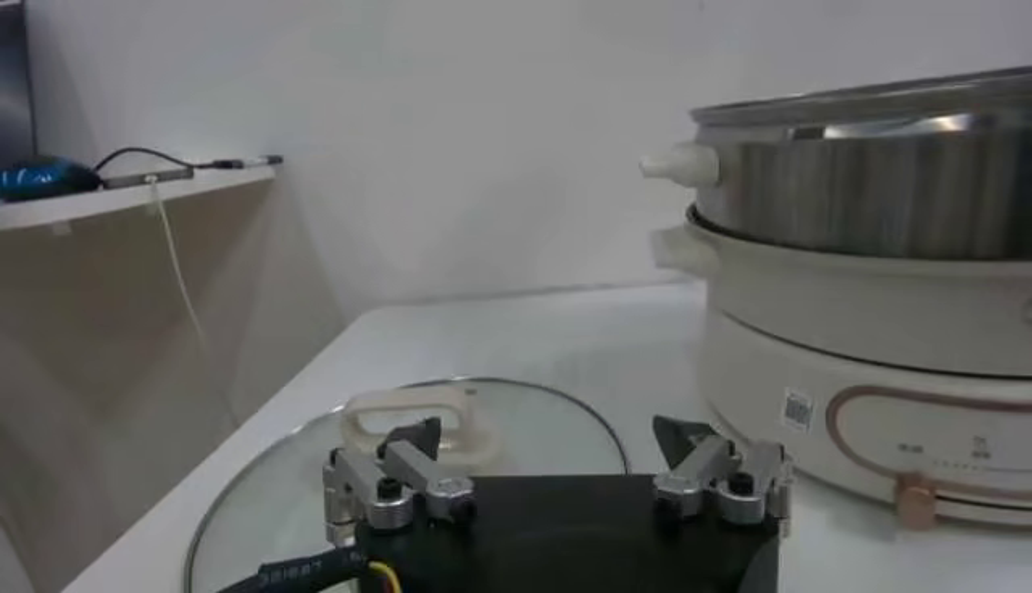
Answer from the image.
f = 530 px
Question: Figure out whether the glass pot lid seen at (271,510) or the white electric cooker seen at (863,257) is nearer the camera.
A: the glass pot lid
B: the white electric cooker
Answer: B

